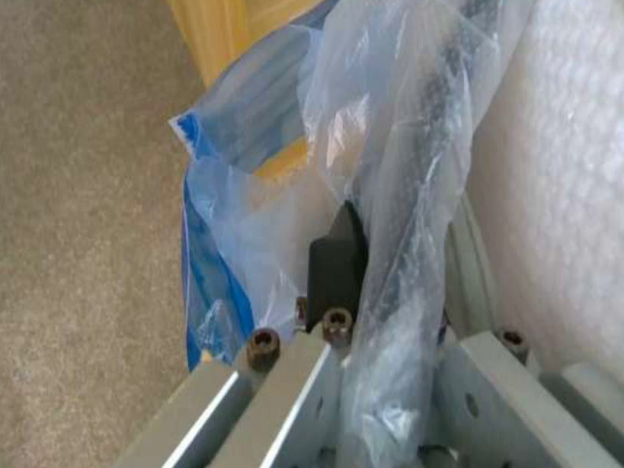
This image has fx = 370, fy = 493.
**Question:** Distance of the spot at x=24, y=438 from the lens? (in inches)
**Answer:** 15.9 inches.

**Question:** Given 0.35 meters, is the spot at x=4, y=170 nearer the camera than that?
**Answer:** No

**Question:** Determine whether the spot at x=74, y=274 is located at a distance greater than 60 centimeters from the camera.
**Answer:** No

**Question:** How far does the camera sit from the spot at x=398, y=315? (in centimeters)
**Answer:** 9.4 centimeters, roughly.

